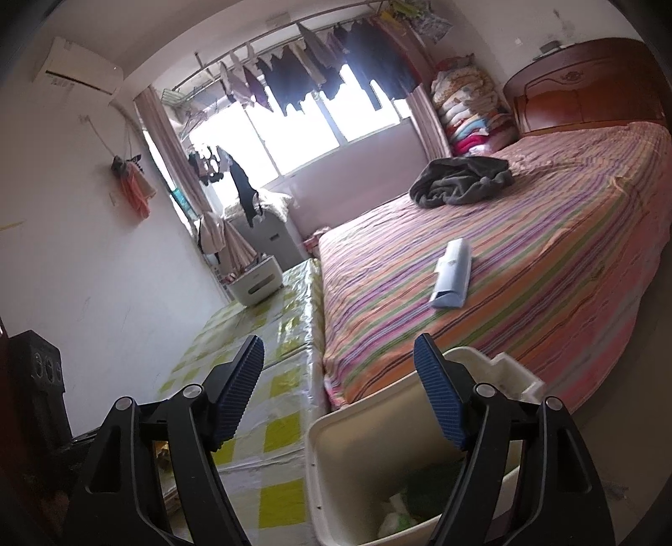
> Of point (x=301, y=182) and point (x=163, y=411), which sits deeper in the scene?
point (x=301, y=182)
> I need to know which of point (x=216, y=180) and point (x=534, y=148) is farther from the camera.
point (x=216, y=180)
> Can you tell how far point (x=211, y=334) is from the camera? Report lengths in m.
around 0.86 meters
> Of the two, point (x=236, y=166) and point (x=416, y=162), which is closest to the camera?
point (x=236, y=166)
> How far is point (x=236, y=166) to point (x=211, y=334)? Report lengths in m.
around 1.53 meters
